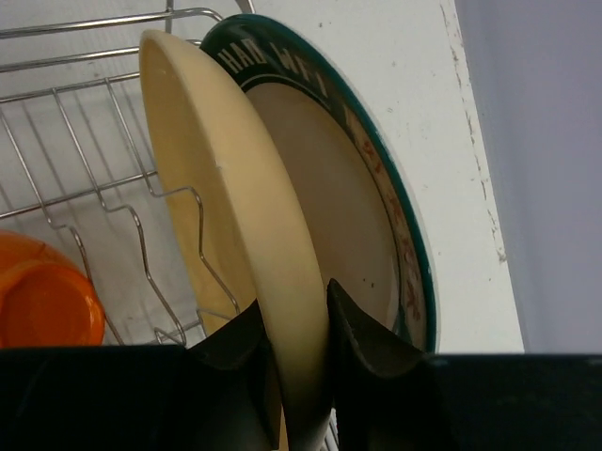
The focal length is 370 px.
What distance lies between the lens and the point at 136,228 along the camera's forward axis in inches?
10.24

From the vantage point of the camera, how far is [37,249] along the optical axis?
0.176 metres

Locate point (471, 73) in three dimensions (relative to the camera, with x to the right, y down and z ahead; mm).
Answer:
(176, -170, 395)

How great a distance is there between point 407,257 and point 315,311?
33 mm

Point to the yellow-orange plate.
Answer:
(235,187)

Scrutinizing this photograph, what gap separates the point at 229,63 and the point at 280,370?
0.133 metres

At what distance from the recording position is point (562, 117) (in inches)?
14.27

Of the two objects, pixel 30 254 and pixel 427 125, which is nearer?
pixel 30 254

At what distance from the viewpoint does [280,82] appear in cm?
15.0

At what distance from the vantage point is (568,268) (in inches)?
16.25

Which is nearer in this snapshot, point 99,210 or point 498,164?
point 99,210

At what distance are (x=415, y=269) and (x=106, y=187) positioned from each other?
0.224m

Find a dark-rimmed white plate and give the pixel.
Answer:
(328, 207)

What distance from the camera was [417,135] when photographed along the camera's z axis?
36.6 cm

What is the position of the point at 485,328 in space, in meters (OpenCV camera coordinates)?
(0.206, 0.113, 0.427)

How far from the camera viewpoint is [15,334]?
0.148 metres

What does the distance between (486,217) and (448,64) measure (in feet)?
0.561

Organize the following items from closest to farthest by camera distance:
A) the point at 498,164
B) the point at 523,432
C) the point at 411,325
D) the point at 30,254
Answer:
the point at 523,432 < the point at 411,325 < the point at 30,254 < the point at 498,164

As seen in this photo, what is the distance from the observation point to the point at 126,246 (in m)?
0.258
